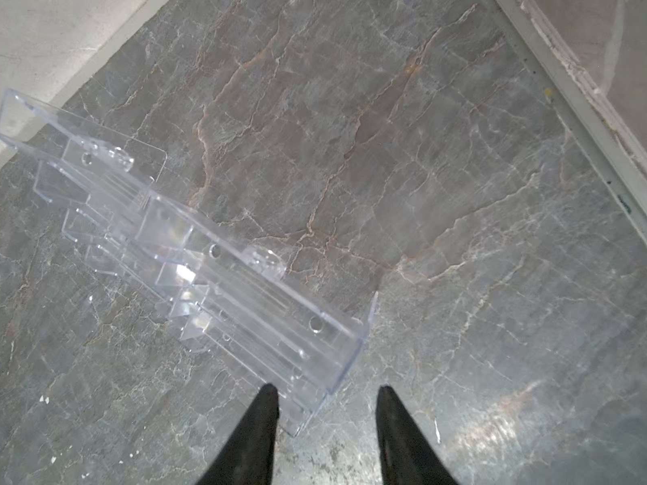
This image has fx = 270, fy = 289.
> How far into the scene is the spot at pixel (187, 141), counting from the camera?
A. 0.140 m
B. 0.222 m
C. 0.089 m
B
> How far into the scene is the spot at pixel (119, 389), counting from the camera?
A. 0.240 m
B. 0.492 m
A
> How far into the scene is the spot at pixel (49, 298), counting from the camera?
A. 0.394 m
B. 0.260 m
B
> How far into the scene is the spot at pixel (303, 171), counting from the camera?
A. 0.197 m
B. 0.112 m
A
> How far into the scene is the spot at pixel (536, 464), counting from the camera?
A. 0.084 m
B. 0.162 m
B
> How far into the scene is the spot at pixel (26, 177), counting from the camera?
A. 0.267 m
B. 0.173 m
A
